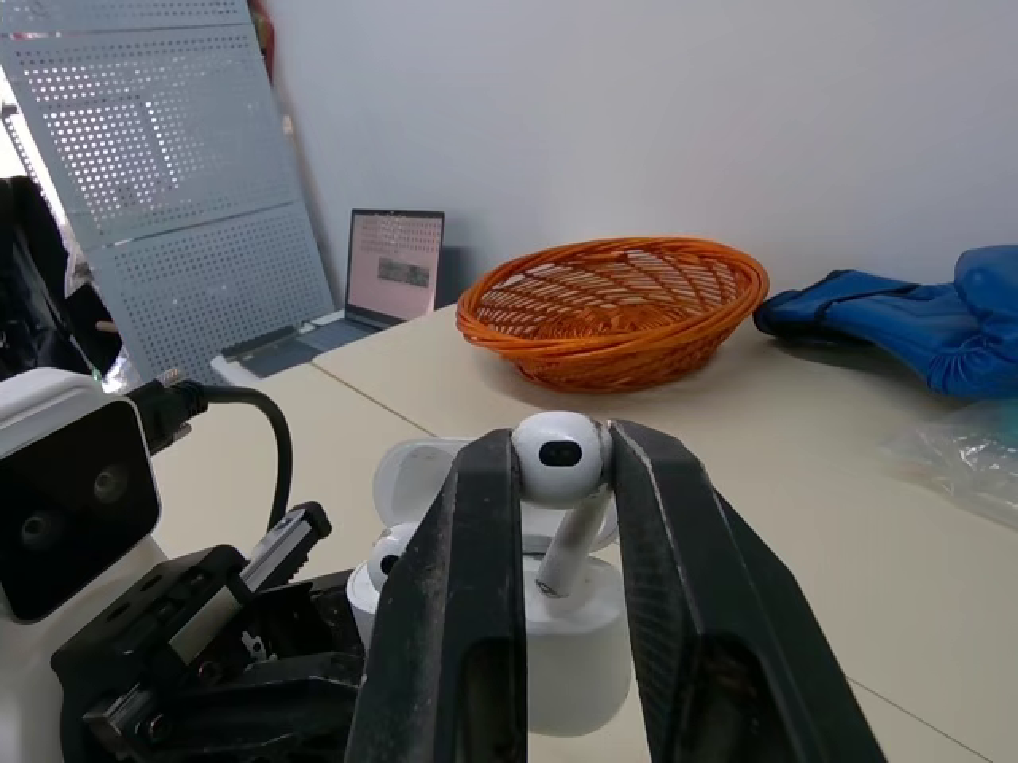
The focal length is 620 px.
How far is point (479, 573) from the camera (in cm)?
6.4
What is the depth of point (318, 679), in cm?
12.9
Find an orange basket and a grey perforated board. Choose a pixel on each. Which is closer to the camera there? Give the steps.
Orange basket: pixel (613, 313), depth ~ 66.2 cm
Grey perforated board: pixel (156, 127), depth ~ 124.5 cm
Depths: 66.2 < 124.5
Answer: orange basket
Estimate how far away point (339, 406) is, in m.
0.589
